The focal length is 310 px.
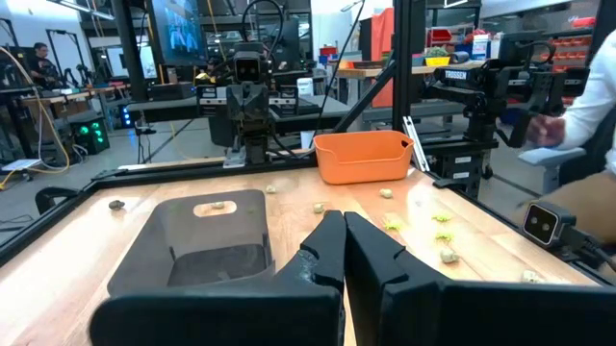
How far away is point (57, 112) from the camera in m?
3.92

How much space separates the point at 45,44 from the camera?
153.75 inches

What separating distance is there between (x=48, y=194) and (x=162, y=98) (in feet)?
1.88

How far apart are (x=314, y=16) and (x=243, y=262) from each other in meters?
4.53

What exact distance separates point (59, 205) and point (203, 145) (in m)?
3.55

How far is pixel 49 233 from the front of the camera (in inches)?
20.59

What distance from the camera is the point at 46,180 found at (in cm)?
346.8

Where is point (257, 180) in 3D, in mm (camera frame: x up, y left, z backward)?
(-9, 121, -712)

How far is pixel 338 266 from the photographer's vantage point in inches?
2.66

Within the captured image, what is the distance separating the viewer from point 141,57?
1096mm

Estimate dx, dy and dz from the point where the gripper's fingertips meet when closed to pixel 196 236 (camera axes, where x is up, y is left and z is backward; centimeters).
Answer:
(-6.5, 16.9, -32.4)

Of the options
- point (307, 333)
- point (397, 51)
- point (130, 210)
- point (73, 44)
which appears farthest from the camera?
point (73, 44)

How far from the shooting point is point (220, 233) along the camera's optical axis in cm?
44.0

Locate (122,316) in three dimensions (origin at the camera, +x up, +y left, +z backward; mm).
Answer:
(-16, 22, -36)

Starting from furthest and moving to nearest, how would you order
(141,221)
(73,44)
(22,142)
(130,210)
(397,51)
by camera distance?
(73,44), (22,142), (397,51), (130,210), (141,221)

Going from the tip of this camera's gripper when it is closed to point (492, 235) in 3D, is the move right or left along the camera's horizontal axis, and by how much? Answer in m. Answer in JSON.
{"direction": "right", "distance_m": 0.248}

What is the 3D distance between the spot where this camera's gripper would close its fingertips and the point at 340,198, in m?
0.49

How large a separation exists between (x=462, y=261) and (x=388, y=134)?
1.343 ft

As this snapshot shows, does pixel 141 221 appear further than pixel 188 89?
No

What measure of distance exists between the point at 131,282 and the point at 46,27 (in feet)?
17.16

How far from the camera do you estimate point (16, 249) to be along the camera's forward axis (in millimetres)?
467

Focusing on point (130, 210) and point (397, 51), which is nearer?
point (130, 210)

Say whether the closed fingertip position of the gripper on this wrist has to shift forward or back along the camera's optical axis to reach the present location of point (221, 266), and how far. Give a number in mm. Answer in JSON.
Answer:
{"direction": "forward", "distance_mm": 297}

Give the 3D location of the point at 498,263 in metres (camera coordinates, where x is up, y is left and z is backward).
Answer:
(-0.108, -0.231, -0.381)

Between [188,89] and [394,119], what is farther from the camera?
[188,89]

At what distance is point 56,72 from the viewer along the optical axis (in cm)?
383.4

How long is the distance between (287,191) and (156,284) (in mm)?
331
